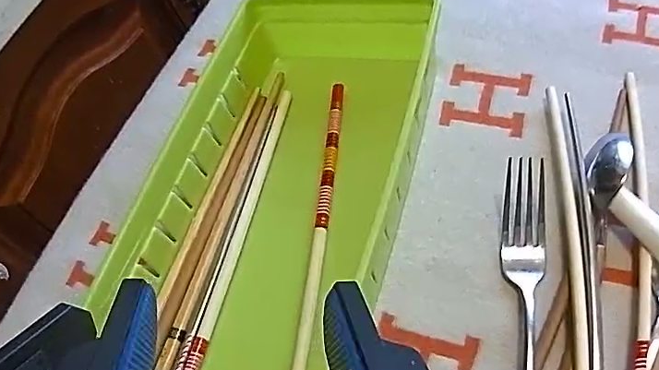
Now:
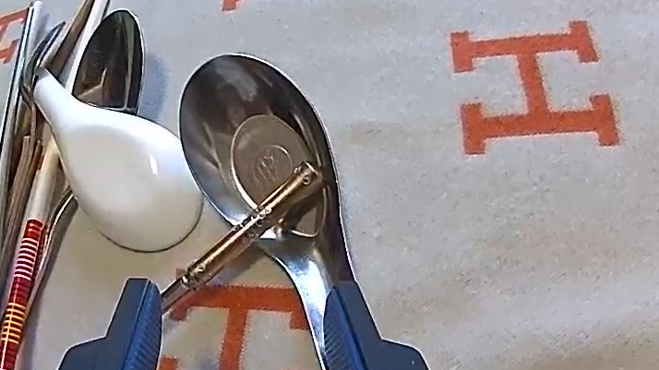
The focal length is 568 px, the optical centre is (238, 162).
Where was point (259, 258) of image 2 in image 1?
out of view
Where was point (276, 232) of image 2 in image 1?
out of view
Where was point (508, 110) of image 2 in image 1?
out of view
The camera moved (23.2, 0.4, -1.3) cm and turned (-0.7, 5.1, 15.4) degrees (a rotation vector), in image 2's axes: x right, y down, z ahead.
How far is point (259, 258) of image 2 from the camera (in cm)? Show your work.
Match in image 1: out of view, so can't triangulate
Depth by eye: about 16.3 cm
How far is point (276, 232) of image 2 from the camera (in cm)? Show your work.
Match in image 1: out of view, so can't triangulate
Depth by eye: about 15.8 cm
